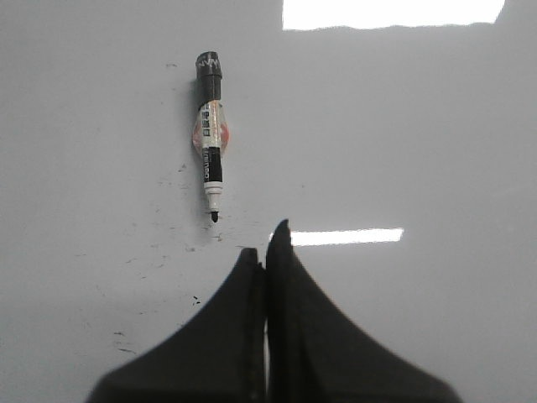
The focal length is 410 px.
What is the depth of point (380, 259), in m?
0.338
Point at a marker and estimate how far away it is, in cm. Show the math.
Location: (211, 139)
Endpoints: (210, 51), (210, 213)
Apparent size = 213 - 51 = 162 px
Real size ~ 13.1 cm
Distance = focal length * real size / apparent size = 410 * 13.1 / 162 = 33.2 cm
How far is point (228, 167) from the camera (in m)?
0.346
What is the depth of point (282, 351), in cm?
8.5
